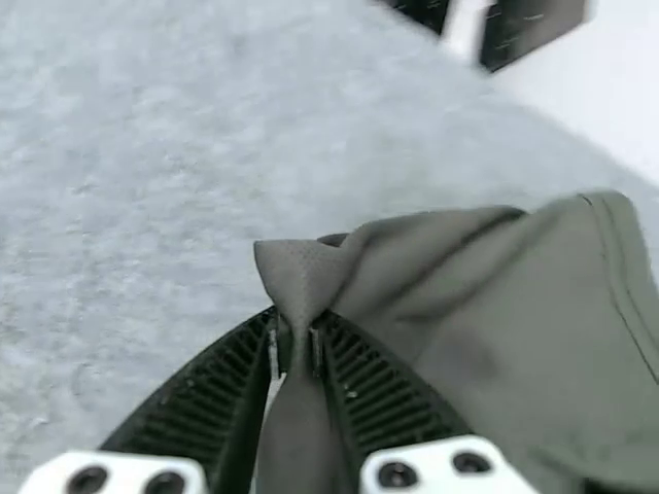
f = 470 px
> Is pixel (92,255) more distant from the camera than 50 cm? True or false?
False
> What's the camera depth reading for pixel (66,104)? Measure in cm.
23.6 cm
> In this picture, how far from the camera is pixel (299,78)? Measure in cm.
28.4 cm
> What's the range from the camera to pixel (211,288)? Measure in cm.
24.7 cm
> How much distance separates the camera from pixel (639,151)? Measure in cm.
39.2 cm
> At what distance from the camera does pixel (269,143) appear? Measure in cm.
27.1 cm
